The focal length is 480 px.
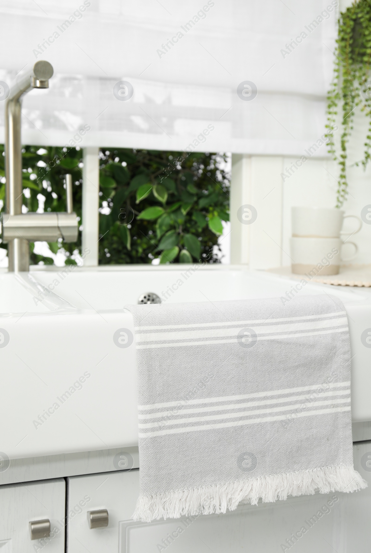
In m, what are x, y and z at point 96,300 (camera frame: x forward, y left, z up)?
(0.94, 0.17, -0.05)

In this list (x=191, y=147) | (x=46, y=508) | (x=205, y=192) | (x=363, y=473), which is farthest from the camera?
(x=205, y=192)

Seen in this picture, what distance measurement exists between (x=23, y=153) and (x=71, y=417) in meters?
1.09

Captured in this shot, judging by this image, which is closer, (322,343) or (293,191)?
(322,343)

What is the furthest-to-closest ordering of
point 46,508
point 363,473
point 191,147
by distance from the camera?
point 191,147
point 363,473
point 46,508

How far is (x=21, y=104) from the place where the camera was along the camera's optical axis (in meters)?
0.88

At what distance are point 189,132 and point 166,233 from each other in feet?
2.02

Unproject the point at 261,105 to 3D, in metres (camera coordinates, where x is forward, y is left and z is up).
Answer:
(1.13, -0.18, 0.40)

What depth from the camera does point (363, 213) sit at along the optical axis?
1.24 meters

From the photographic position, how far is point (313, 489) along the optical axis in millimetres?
535

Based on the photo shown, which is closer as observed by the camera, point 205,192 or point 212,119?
point 212,119

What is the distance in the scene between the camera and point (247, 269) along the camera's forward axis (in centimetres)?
118

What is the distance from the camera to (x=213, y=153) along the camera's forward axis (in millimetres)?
1864

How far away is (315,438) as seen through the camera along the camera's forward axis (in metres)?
0.53

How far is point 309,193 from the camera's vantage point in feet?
3.96

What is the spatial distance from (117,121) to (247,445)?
782mm

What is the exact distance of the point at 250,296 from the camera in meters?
0.96

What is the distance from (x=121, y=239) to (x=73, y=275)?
2.66ft

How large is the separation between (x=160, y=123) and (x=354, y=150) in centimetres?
52

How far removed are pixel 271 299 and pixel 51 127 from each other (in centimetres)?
68

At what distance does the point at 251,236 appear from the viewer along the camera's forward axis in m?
1.18

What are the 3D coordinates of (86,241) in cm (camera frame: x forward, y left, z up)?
(111, 23, 8)

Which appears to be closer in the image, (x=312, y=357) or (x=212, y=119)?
(x=312, y=357)
